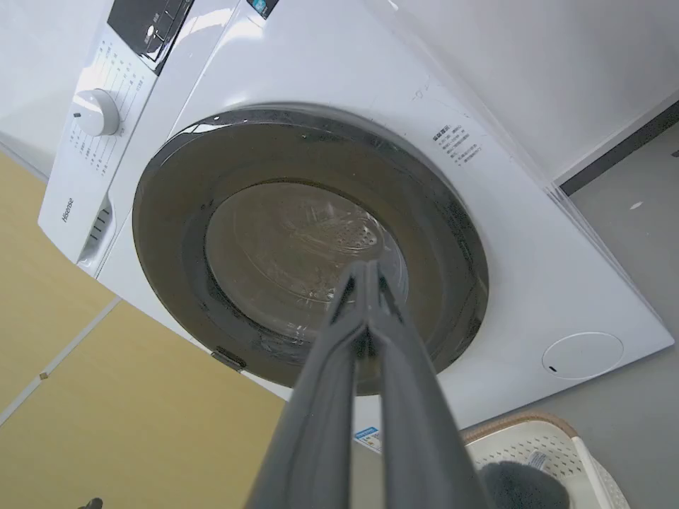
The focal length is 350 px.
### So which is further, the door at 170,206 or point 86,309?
point 86,309

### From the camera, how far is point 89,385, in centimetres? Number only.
97.6

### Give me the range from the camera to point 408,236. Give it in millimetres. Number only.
412

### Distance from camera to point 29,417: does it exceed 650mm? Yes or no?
yes

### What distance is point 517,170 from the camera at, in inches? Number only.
14.2

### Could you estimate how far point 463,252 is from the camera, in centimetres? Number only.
39.3

